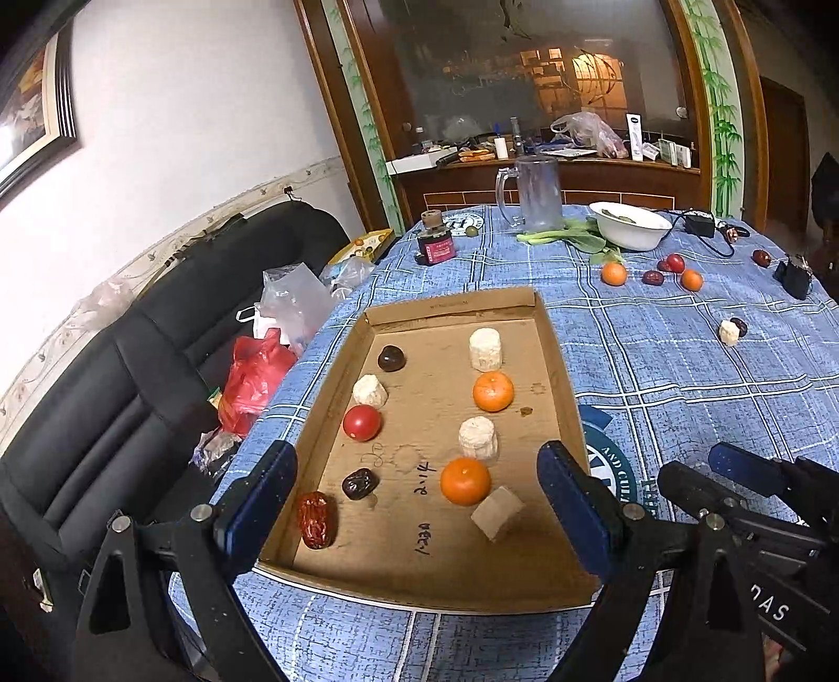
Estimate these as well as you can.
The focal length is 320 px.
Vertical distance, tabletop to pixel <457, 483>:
2.4 cm.
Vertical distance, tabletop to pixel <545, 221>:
3.0 cm.
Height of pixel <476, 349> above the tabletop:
2.5 cm.
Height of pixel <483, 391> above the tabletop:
2.1 cm.
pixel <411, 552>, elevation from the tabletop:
0.0 cm.
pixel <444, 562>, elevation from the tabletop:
0.0 cm.
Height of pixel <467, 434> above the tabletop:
2.9 cm.
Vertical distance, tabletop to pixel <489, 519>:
2.7 cm.
